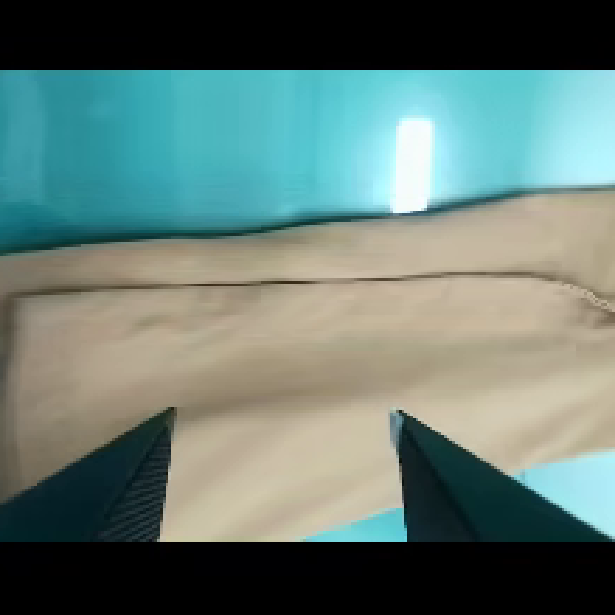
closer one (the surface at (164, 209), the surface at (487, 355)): The surface at (164, 209).
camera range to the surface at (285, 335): 33 cm.
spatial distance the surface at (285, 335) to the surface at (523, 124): 16 cm.
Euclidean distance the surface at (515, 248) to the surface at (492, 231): 2 cm.
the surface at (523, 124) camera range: 35 cm.
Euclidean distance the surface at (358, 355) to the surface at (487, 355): 8 cm.
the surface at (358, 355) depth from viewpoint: 34 cm.
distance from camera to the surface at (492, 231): 36 cm.
